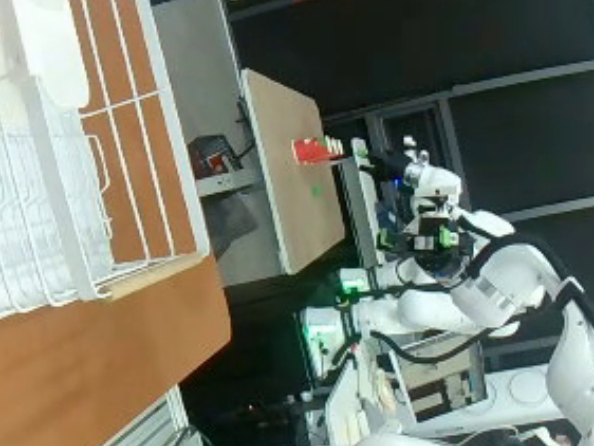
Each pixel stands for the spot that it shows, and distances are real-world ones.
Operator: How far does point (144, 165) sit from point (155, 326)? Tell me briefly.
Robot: Approximately 24.0 cm.
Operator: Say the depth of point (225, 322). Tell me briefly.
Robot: Point (225, 322) sits about 126.6 cm away.
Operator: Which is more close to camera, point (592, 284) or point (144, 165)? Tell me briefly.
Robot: Point (144, 165) is closest.
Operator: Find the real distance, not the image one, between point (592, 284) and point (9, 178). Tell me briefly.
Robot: Best guess: 472.1 cm.
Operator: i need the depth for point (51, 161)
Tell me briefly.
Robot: Maybe 54.7 cm.
